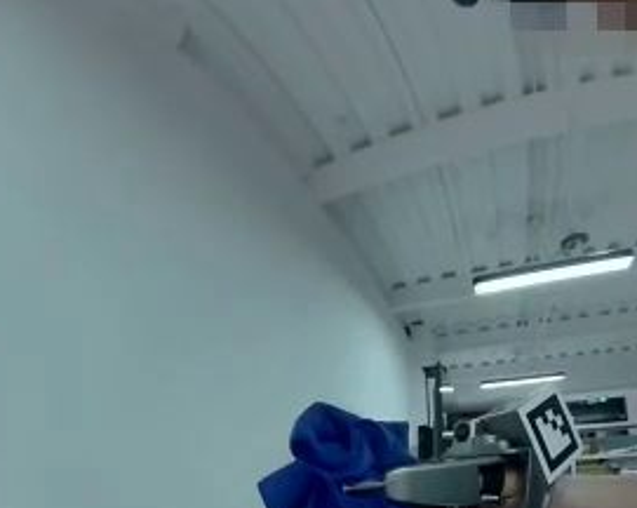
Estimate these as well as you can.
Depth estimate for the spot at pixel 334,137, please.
approx. 2.015 meters

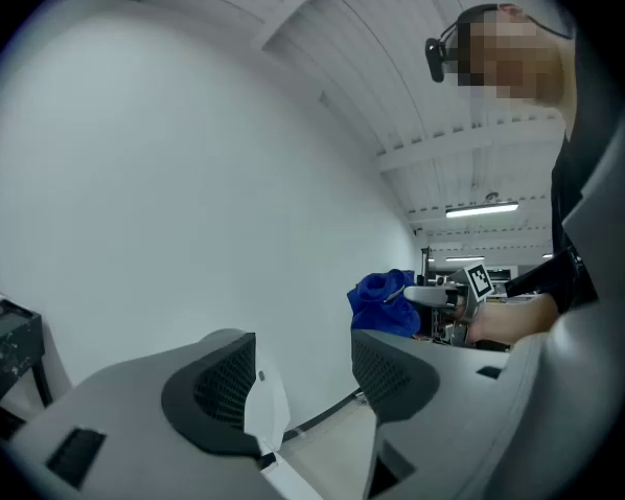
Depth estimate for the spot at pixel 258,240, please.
approx. 0.693 meters

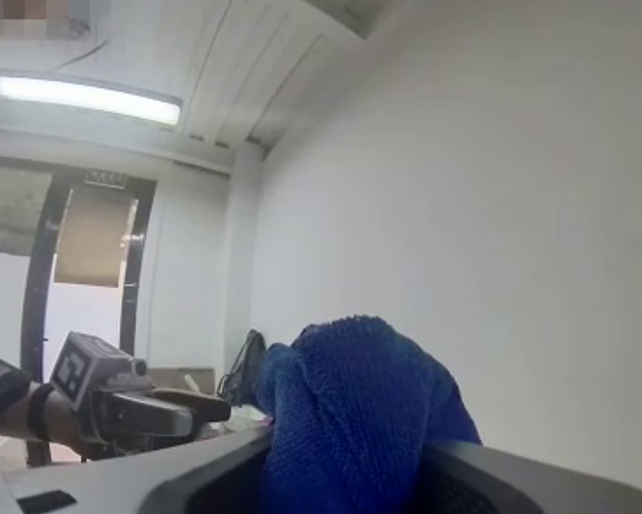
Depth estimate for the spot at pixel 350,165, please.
approx. 1.211 meters

